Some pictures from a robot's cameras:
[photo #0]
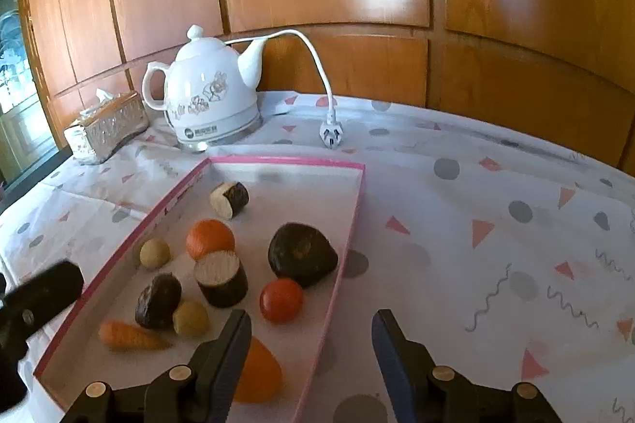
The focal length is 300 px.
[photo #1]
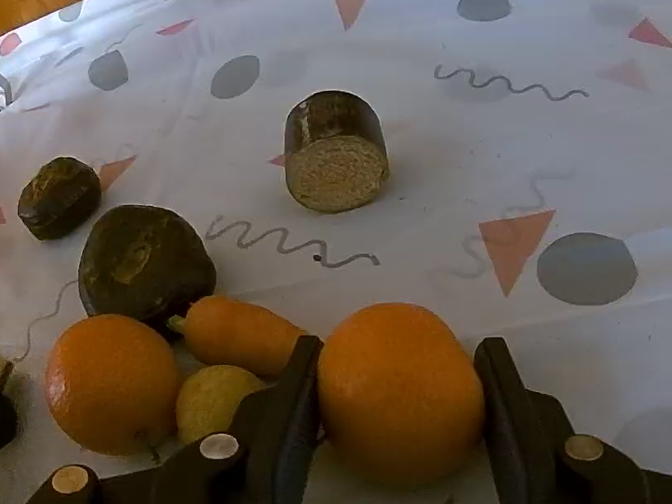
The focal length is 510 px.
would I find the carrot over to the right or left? left
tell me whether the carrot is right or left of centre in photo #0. left
